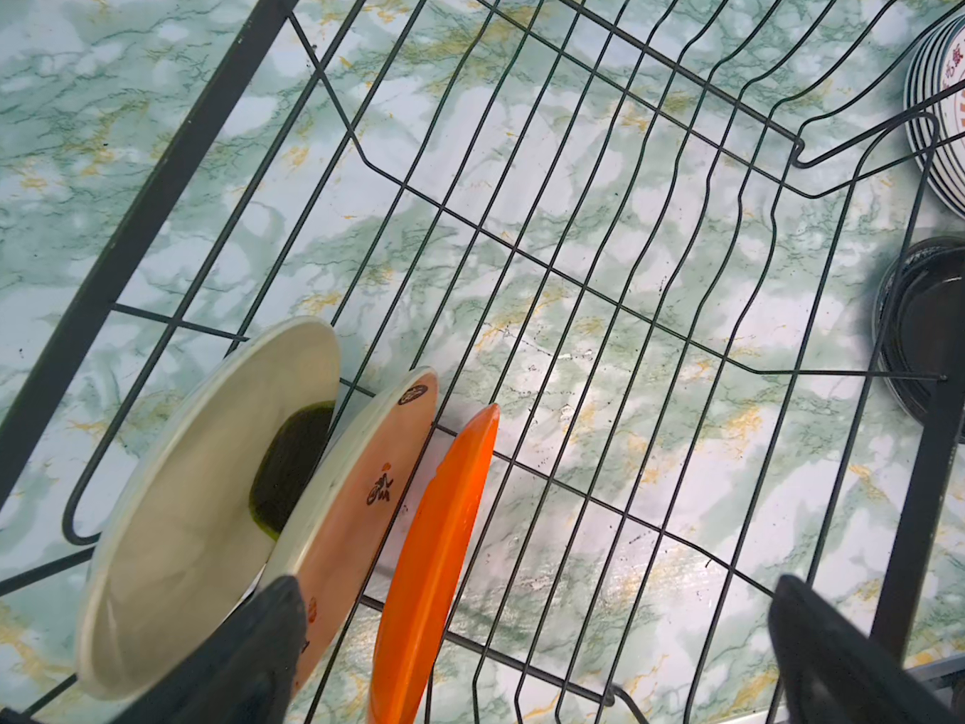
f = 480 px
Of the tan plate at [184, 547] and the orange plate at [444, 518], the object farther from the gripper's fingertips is the tan plate.
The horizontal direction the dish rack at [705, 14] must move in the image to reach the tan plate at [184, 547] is left.
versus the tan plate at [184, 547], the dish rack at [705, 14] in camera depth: farther
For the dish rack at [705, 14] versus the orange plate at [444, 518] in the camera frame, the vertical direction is up.
